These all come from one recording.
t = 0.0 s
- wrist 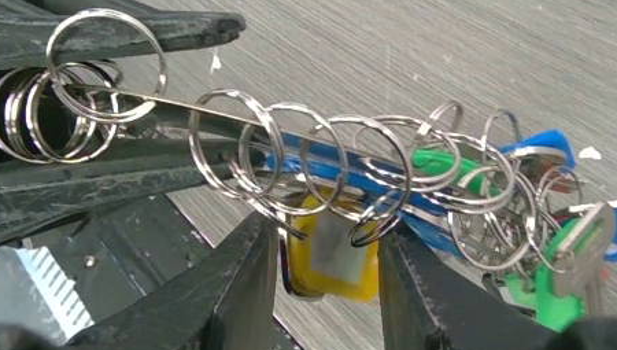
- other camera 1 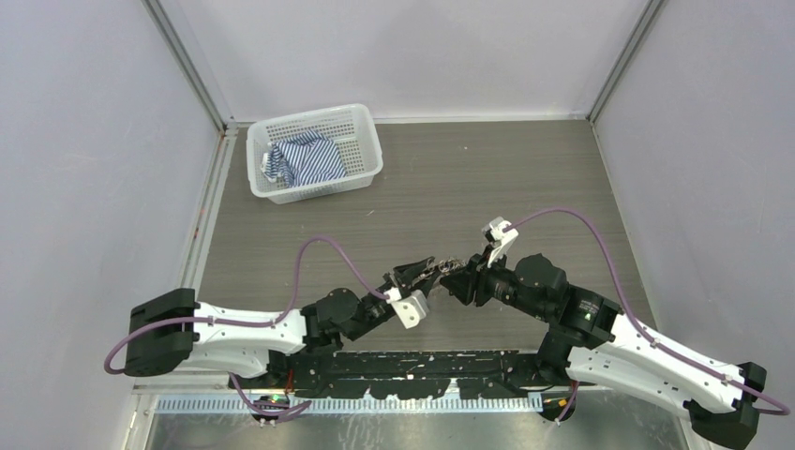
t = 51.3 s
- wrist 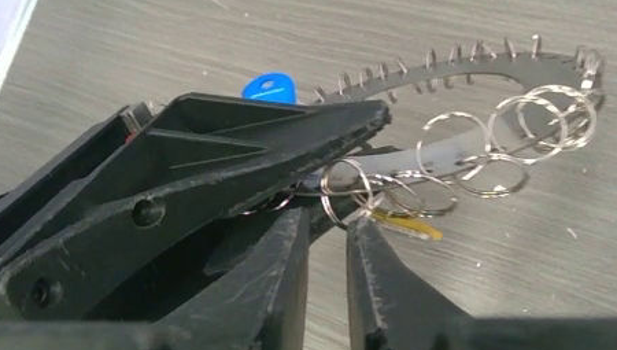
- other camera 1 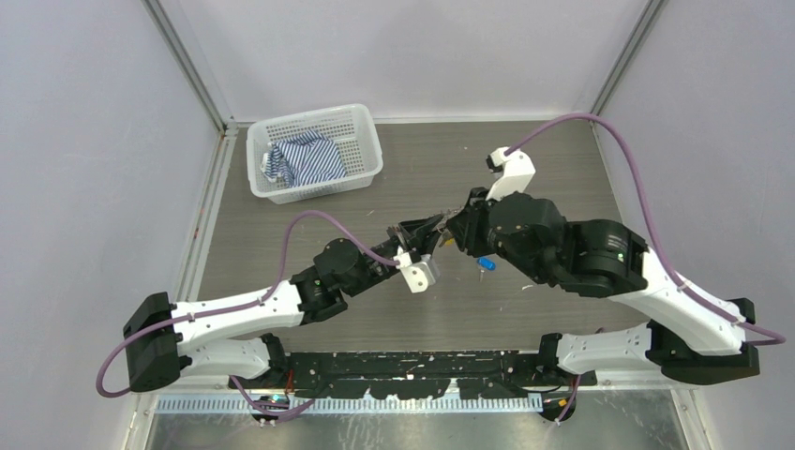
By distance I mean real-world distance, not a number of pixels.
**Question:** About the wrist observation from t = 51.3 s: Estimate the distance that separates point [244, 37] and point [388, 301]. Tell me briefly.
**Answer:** Estimated: 0.543 m.

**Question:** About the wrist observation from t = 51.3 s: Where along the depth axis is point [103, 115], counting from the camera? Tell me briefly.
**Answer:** About 0.655 m from the camera.

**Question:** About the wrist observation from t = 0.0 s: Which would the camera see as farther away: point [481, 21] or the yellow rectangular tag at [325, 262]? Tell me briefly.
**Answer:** I'd go with point [481, 21].

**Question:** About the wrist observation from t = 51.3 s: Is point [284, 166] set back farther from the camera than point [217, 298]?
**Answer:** Yes.

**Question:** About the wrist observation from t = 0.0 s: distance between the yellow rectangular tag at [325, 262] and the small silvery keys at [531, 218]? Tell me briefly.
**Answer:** It comes to 0.054 m.

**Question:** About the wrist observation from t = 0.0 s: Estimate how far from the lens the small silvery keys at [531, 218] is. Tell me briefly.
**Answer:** Its depth is about 0.151 m.

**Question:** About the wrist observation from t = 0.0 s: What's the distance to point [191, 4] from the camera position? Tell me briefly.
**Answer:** Estimated at 0.494 m.

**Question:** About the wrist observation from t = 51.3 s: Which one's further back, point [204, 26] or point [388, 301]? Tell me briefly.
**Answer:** That would be point [204, 26].

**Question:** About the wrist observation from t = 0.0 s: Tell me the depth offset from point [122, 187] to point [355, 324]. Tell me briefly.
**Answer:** 0.225 m farther.

